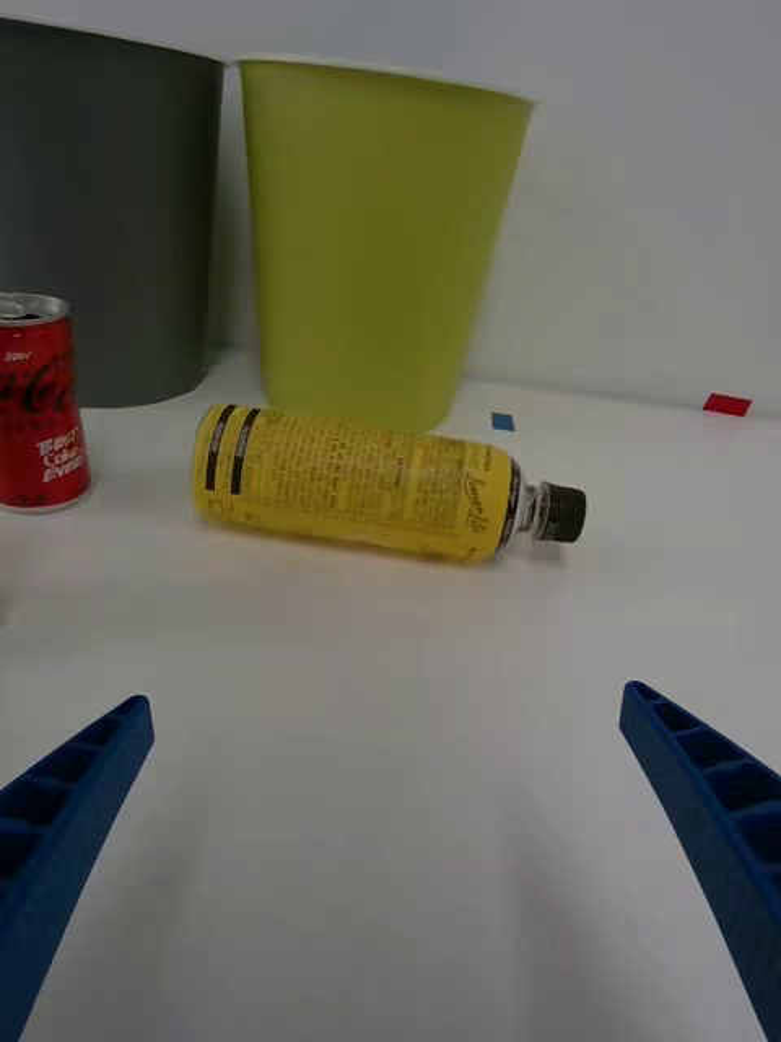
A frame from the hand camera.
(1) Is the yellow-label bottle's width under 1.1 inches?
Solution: no
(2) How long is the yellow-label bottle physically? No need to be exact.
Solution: It's about 8 inches long.
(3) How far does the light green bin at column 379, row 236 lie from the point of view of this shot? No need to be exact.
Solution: It's roughly 16 inches from the lens.
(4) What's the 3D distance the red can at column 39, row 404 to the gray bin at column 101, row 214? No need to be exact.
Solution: Estimated: 6 inches.
